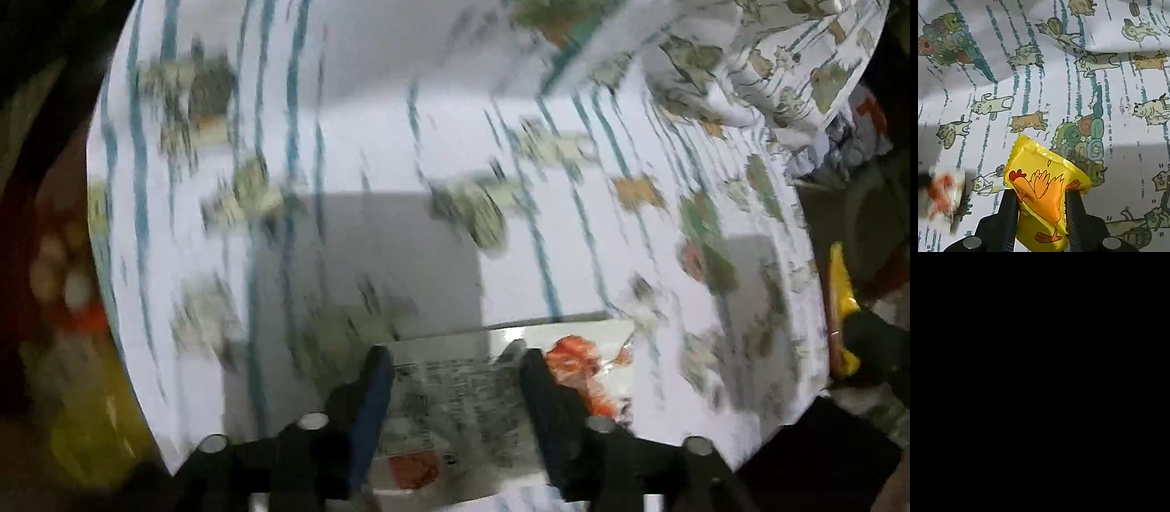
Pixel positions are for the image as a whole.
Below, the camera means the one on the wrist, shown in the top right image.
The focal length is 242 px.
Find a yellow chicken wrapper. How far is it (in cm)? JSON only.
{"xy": [1045, 192], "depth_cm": 12.2}
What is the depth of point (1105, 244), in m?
0.074
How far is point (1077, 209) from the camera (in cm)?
10.1
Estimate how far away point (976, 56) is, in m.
0.260
